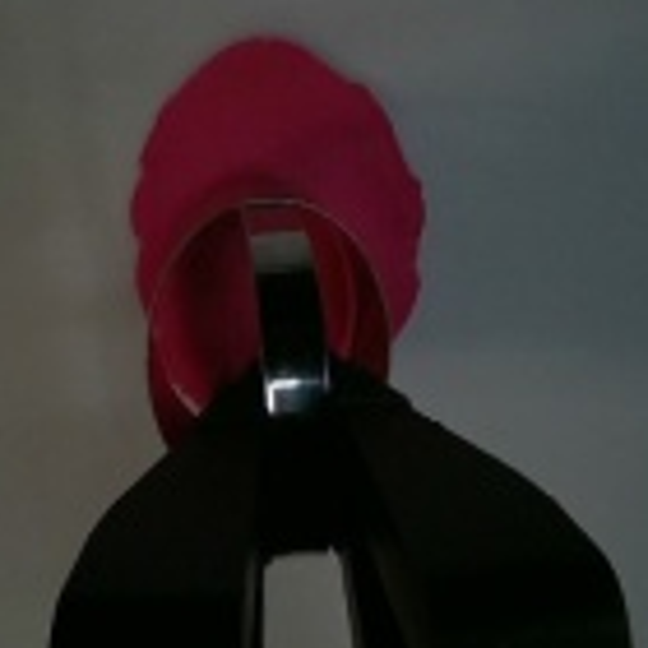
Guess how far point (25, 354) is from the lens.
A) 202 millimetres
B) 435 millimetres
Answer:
A
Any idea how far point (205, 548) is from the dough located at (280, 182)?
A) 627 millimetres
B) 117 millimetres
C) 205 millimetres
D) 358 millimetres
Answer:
B
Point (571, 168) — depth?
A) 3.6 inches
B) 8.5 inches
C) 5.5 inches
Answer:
B
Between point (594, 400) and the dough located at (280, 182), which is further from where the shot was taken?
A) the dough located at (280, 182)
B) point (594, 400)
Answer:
B
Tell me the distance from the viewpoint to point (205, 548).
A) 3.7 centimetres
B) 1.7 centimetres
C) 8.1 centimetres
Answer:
C
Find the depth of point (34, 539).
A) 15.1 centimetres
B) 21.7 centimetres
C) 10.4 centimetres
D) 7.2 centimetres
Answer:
B
